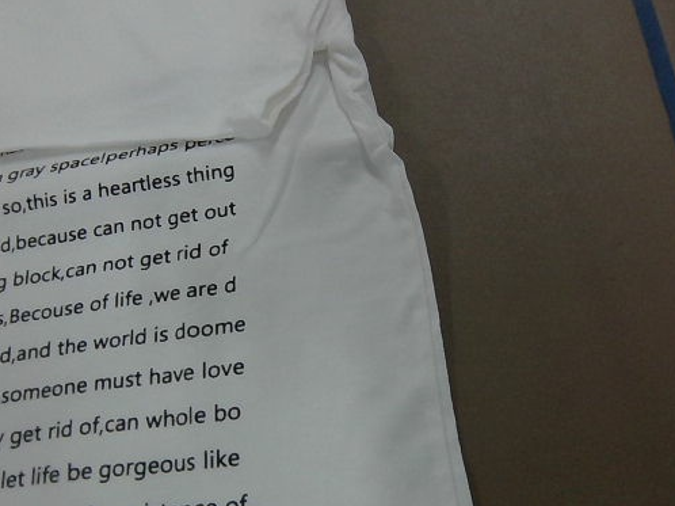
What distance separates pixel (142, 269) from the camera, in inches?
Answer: 13.9 in or so.
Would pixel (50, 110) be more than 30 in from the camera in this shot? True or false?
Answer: False.
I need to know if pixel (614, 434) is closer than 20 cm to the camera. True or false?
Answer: False.
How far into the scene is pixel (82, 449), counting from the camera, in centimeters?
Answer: Around 32.4 cm.
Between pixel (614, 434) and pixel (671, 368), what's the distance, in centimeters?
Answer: Somewhere around 4.1 cm.
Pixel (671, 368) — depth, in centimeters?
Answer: Depth: 28.2 cm.
